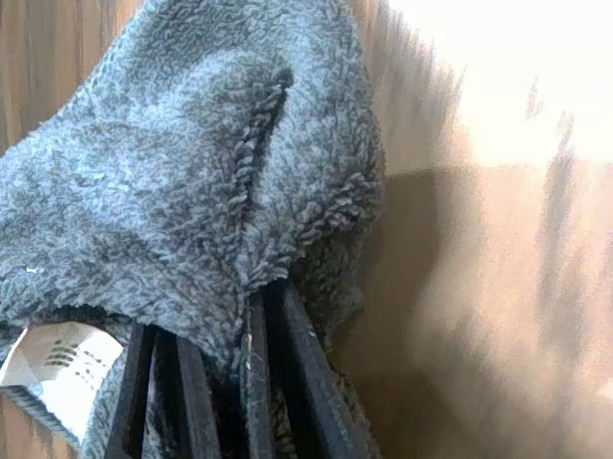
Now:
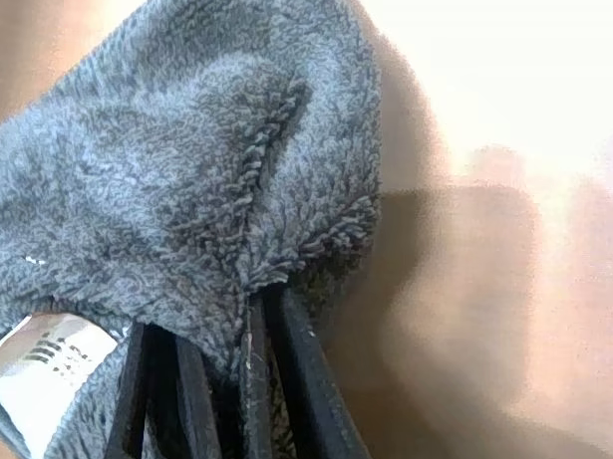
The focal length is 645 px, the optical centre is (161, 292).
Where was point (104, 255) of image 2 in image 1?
moved
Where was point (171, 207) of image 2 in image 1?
moved
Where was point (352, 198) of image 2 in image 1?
moved
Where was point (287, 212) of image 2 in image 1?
moved
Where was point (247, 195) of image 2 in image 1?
moved
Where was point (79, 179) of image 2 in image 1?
moved
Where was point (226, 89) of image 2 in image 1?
moved
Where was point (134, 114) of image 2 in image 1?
moved
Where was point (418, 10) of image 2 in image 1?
out of view
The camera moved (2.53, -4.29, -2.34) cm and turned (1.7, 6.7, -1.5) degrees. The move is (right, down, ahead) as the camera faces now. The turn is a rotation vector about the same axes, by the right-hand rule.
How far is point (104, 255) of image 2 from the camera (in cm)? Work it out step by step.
Same point in image 1: it moved, so can't triangulate
Depth by eye ≈ 11.0 cm
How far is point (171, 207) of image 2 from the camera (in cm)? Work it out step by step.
Same point in image 1: it moved, so can't triangulate
Depth by eye ≈ 10.7 cm
